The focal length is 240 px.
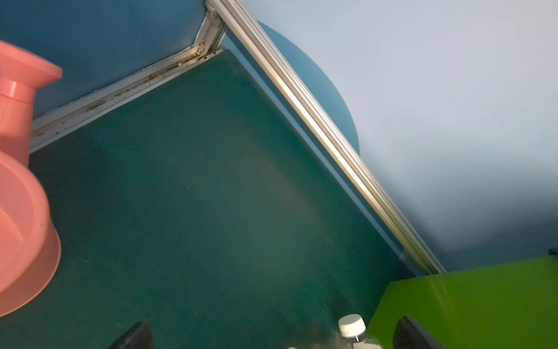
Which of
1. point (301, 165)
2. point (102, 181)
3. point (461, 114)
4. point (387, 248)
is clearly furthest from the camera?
point (387, 248)

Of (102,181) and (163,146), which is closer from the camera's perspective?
(102,181)

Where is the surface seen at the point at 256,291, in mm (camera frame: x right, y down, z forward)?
(-32, 156, 332)

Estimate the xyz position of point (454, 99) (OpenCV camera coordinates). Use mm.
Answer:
(258, -102, 371)

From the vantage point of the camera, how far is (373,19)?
0.357 meters

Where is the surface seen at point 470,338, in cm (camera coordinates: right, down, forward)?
(26.0, 20.8, 32.1)

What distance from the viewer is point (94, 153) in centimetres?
27.0

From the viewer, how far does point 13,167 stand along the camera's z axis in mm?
138

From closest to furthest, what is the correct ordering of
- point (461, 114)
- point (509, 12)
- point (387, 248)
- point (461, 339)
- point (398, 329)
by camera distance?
point (398, 329)
point (509, 12)
point (461, 339)
point (461, 114)
point (387, 248)

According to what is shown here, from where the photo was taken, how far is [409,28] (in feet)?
1.132

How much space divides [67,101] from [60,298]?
0.214 m

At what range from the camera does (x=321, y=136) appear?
0.443 metres

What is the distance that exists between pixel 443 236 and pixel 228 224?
458 mm

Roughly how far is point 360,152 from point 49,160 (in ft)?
1.560

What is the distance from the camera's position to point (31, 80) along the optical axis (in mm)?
168

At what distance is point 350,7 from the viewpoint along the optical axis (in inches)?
14.17

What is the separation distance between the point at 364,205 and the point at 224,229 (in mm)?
356

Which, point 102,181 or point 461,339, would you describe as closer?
point 102,181

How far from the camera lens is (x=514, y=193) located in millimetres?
408

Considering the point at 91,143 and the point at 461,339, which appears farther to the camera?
the point at 461,339

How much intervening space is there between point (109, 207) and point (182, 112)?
163 millimetres

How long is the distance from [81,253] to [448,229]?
24.10 inches

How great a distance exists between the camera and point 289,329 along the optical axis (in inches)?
13.46
